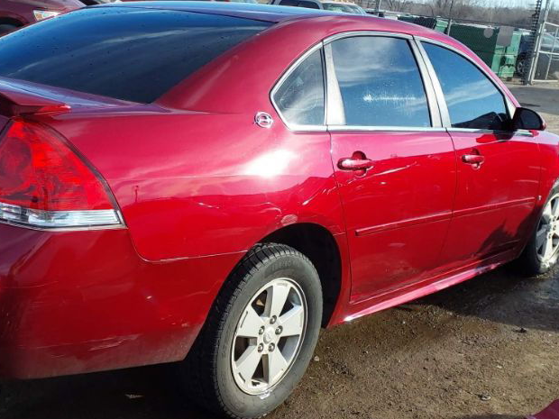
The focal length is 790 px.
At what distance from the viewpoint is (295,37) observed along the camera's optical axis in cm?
332

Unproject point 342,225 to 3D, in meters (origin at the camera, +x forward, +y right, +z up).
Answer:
(3.33, 0.26, -0.07)

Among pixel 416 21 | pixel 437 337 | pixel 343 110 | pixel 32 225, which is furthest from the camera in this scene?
pixel 416 21

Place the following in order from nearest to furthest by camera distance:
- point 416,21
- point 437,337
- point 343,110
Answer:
point 343,110
point 437,337
point 416,21

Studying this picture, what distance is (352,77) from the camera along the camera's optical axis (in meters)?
3.56

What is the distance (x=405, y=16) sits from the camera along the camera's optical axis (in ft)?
93.6

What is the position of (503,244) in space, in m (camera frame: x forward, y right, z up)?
(4.85, 1.33, -0.21)

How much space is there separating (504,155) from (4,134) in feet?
9.95

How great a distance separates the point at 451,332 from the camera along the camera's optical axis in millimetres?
4424

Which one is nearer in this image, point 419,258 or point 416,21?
point 419,258

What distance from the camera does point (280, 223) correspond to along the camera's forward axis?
300 cm

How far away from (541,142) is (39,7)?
396 inches

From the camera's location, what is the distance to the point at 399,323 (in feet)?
14.7

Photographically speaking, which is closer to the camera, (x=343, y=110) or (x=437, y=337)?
(x=343, y=110)

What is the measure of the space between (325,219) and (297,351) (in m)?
0.56

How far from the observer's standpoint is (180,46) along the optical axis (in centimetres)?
326

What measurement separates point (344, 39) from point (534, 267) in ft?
8.49

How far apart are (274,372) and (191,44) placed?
1.39 meters

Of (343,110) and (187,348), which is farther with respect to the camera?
(343,110)

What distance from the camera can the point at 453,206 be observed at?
410cm

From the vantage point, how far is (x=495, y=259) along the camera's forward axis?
4.83 m

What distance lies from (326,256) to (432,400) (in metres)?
0.83

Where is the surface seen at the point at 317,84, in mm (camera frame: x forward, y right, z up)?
(3342, 157, 524)
